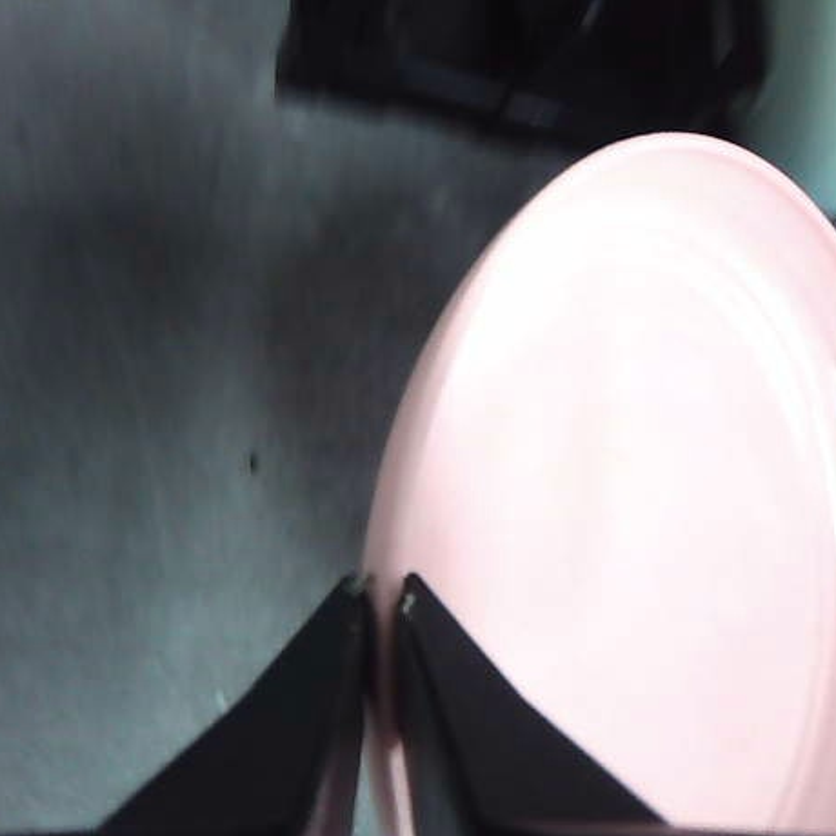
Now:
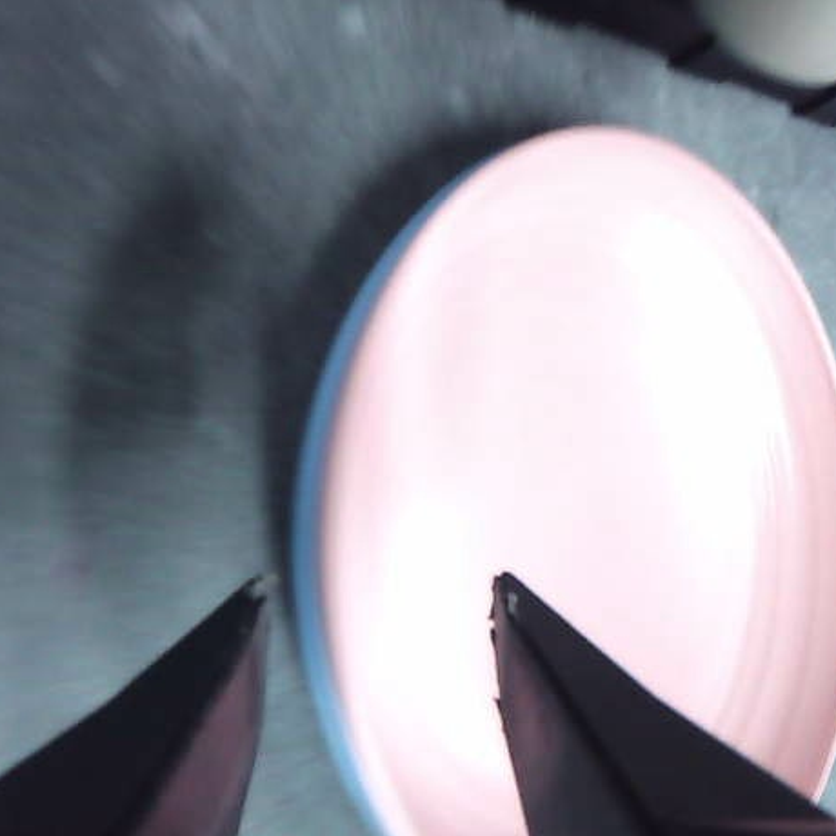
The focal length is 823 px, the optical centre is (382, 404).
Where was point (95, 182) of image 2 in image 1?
[395, 279]
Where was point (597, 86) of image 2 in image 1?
hidden
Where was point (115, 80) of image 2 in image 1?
[406, 224]
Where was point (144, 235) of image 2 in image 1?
[418, 308]
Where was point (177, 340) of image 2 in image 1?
hidden
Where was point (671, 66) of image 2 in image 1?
hidden
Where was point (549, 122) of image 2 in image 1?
hidden
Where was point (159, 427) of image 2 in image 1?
hidden
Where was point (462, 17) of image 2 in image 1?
hidden
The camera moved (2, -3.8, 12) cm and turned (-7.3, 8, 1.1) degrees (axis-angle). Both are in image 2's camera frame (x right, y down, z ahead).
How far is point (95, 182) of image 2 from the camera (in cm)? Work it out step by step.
Same point in image 1: (395, 279)
Lens distortion: small
Corrected for the turn = (395, 279) rotated by (7.3, -8, -1.1) degrees = (275, 168)
Shift in x = 275 - 95 = 180 px
Pixels from centre = 275 - 382 = -107 px
Depth = (focal length × move right - pixels from centre × move ahead) / shift = (823 × 2 - (-107) × 12) / 180 = (1646 - (-1284)) / 180 = 2930 / 180 = 16.3 cm
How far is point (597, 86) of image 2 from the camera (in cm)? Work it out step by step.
Same point in image 1: hidden, so can't triangulate
Depth ≈ 24.8 cm
